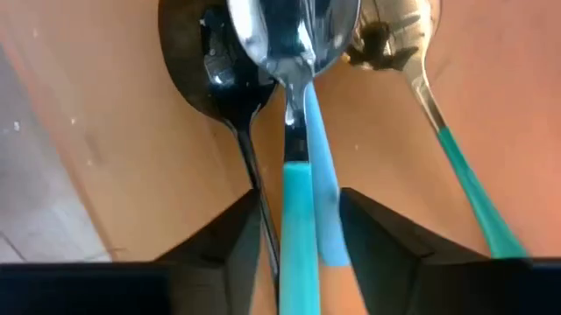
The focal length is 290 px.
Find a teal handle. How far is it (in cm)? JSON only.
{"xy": [299, 290], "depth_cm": 9.4}
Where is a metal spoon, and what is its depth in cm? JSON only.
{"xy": [398, 22], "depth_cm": 10.1}
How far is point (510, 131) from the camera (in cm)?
11.6
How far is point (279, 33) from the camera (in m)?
0.082
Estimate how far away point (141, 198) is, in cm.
14.0
